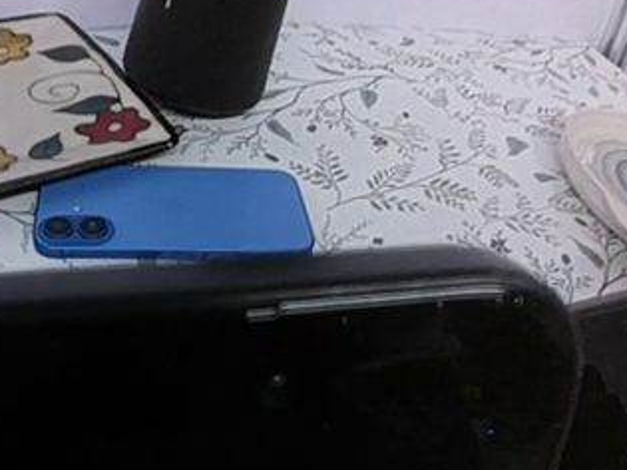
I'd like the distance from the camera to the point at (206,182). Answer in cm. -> 37.9 centimetres.
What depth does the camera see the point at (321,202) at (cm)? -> Approximately 39.8 centimetres.
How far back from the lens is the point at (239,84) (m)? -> Estimated at 0.427 metres.
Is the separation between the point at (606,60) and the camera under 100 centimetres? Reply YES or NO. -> YES
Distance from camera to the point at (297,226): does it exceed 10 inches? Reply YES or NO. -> YES
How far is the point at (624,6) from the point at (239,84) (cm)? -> Somewhere around 53.8 centimetres.
